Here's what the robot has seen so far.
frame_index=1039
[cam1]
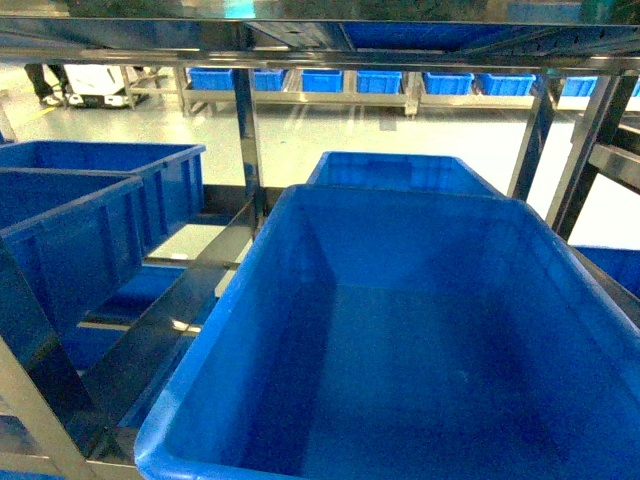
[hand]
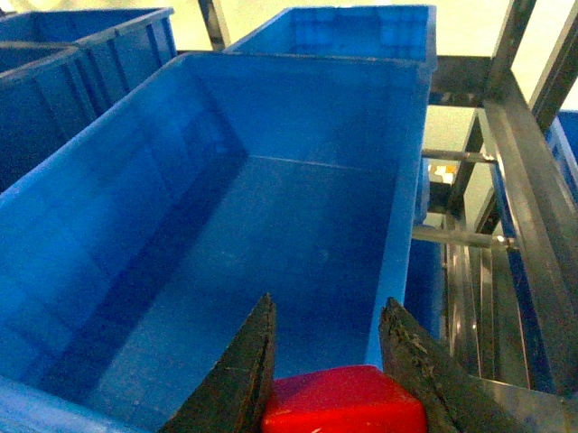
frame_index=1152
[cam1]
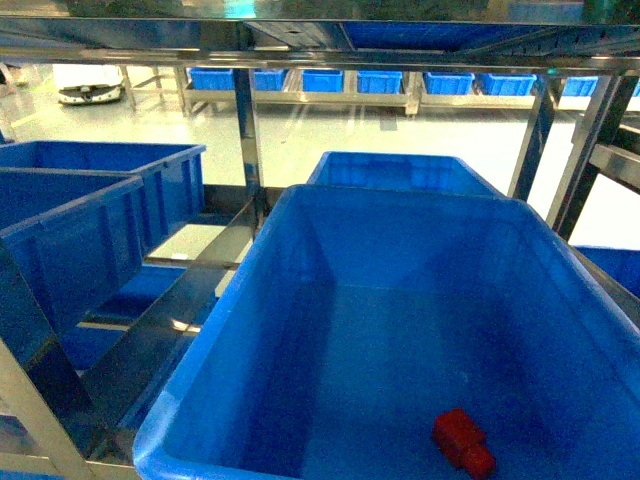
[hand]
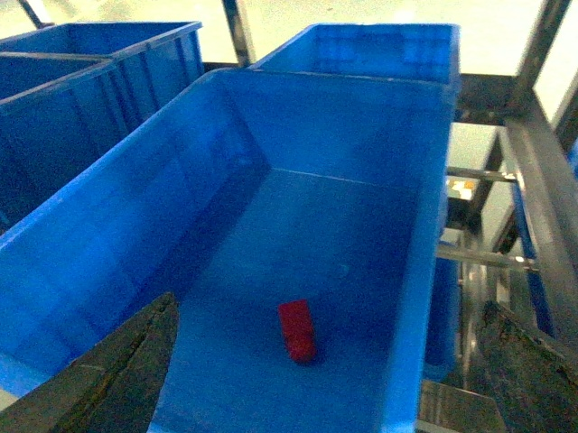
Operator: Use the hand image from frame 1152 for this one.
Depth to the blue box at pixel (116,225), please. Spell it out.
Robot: thirty-eight centimetres
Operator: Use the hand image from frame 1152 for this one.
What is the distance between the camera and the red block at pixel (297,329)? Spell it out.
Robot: thirty-six centimetres
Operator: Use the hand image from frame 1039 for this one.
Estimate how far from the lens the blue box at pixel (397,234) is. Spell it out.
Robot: twenty-five centimetres
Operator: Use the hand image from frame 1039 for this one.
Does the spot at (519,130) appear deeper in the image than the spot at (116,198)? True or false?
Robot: true
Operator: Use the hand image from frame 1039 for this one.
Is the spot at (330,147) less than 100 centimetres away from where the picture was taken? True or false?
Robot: true
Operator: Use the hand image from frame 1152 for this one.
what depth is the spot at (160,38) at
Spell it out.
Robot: eighty centimetres
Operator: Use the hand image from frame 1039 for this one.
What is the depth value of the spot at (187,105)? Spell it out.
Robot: fifty centimetres
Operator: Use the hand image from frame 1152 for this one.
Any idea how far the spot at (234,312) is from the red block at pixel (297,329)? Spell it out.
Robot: nine centimetres
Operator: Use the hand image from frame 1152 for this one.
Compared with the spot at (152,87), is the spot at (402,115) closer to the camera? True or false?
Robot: true
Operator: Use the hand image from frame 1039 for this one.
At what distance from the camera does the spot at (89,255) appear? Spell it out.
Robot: thirty-eight centimetres
